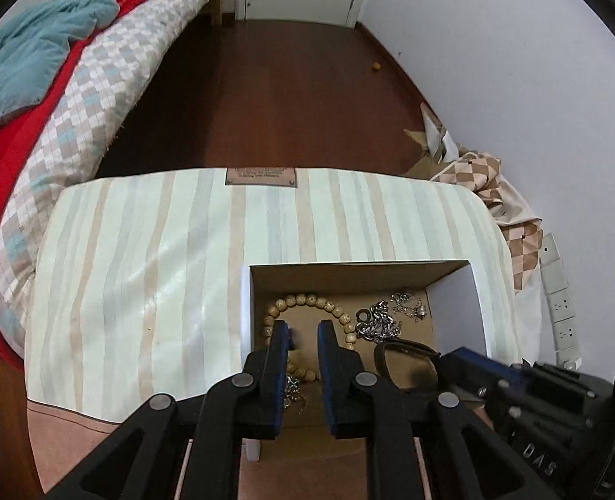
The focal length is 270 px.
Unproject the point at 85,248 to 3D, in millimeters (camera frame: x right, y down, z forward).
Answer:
(-224, -3, 202)

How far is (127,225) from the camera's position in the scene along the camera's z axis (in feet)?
0.72

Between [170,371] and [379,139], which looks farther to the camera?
[379,139]

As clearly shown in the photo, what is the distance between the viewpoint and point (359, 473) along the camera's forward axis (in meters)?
0.17

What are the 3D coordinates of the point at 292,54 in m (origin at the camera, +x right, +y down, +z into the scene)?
(-0.074, -1.092, 1.202)

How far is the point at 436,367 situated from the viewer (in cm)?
19.2

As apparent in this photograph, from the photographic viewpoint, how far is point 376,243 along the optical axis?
0.852ft

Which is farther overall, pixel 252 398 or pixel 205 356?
pixel 205 356

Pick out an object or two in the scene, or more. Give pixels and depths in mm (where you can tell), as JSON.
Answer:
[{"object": "label", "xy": [261, 176], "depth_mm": 266}, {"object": "dark band", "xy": [402, 354]}, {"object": "bead bracelet", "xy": [310, 301]}]

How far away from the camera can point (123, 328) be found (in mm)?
183

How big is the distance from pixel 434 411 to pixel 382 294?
7.03 inches

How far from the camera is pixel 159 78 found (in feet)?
3.18

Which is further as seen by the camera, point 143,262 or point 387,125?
point 387,125

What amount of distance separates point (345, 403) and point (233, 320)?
0.503 ft

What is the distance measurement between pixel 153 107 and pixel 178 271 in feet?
3.45

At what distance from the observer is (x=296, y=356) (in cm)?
20.4

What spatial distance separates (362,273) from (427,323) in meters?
0.10

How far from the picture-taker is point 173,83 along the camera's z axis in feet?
3.15
